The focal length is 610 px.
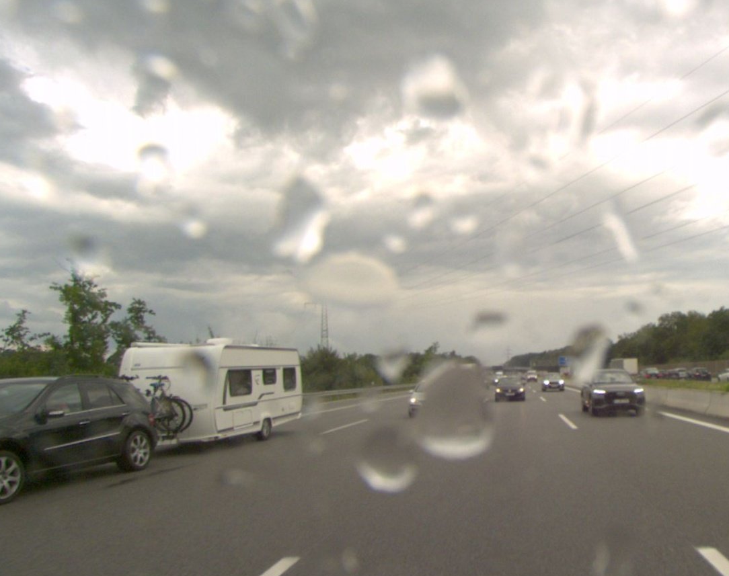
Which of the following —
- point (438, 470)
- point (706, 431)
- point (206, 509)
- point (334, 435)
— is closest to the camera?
point (206, 509)

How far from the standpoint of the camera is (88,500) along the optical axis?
982 centimetres

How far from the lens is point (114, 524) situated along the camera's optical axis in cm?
799

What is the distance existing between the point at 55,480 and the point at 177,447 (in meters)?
4.31

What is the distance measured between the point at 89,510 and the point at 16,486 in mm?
1127

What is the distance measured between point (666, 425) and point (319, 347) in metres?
56.7

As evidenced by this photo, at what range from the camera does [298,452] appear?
14.5 m

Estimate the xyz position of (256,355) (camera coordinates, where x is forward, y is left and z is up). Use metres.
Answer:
(16.77, 2.54, -1.80)

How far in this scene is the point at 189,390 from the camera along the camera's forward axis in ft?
48.3

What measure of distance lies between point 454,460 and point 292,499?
3.89 metres

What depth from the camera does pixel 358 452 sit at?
536 inches

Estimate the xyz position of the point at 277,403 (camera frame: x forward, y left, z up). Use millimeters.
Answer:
(17735, 2202, -3242)

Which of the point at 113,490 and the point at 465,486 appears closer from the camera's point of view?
the point at 465,486

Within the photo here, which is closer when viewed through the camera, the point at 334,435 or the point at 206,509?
the point at 206,509

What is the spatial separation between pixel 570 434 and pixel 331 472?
23.1 ft

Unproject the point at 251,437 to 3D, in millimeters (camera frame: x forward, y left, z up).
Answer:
(16194, 2650, -3791)

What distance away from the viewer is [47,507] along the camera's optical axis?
961cm

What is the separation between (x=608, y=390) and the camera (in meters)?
21.8

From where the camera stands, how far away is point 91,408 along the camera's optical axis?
11.3m

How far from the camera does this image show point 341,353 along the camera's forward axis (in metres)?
70.6

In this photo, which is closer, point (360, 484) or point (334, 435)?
point (360, 484)

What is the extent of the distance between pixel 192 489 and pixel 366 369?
63886mm

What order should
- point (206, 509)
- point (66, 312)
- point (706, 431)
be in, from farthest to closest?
point (66, 312)
point (706, 431)
point (206, 509)
